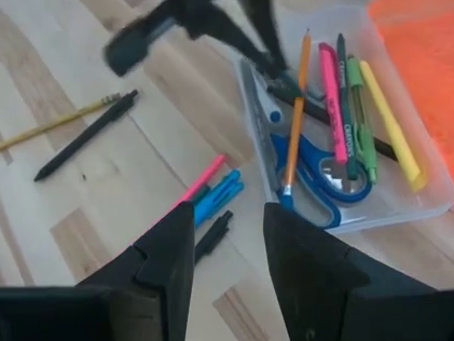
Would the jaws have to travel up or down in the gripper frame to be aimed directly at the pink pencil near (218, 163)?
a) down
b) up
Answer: a)
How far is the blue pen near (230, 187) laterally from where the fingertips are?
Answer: Right by 2.0 centimetres
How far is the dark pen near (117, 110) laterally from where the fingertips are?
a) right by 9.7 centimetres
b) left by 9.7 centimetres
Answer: b)
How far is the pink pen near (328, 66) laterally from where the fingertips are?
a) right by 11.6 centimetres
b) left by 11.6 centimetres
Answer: a)
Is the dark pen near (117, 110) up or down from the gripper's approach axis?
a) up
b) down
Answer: b)
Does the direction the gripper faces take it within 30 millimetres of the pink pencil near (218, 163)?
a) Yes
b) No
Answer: b)
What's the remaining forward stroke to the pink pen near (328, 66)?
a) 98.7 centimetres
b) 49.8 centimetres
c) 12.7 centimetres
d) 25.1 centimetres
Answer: d)
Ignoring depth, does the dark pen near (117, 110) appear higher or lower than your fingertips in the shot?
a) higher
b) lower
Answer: a)
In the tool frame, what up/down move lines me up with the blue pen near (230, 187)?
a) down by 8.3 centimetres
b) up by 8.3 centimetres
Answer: a)
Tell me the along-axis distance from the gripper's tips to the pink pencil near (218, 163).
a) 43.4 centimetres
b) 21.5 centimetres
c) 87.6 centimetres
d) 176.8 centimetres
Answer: b)
